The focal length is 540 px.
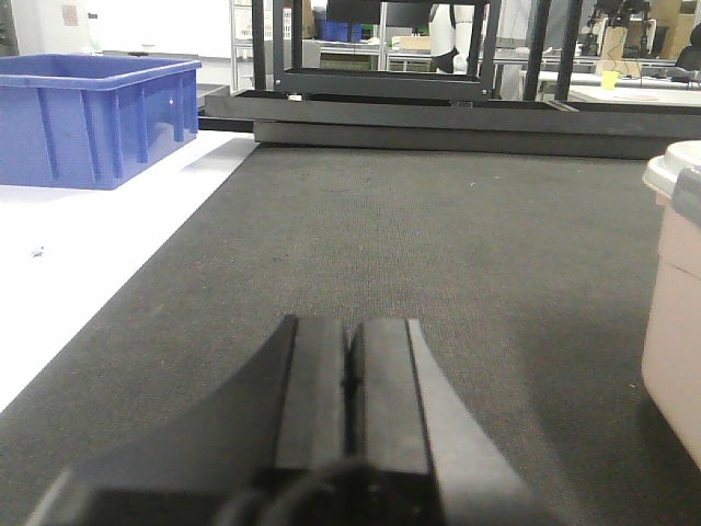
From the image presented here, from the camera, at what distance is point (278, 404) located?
81mm

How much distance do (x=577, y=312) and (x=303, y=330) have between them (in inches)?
15.71

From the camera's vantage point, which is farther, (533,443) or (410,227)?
(410,227)

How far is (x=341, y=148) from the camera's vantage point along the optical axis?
1012 mm

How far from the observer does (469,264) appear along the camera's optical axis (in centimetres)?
53.2

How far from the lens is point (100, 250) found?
58.8 centimetres

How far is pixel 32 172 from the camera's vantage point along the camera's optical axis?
0.81 m

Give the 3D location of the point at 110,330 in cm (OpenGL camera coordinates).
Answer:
(-17.1, -6.9, -40.9)

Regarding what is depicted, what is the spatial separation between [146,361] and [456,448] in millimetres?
335

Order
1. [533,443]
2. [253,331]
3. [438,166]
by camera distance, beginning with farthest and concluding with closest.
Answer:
[438,166]
[253,331]
[533,443]

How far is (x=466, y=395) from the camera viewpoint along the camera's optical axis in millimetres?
343

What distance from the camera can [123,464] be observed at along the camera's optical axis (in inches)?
2.50

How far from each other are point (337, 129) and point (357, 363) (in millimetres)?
913

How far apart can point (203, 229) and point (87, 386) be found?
0.966 feet

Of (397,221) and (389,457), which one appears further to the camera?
(397,221)

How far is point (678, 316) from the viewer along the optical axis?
0.29m

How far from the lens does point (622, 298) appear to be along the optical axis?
18.52 inches

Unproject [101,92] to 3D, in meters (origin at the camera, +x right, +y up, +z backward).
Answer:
(-0.331, 0.205, -0.764)

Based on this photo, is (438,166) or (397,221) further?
(438,166)

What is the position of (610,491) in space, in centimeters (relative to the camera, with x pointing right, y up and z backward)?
(13.8, -12.8, -27.5)

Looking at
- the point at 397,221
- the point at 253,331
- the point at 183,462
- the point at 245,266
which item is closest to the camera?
the point at 183,462

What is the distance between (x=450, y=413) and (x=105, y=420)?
0.941 ft

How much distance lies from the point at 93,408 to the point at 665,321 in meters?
0.33
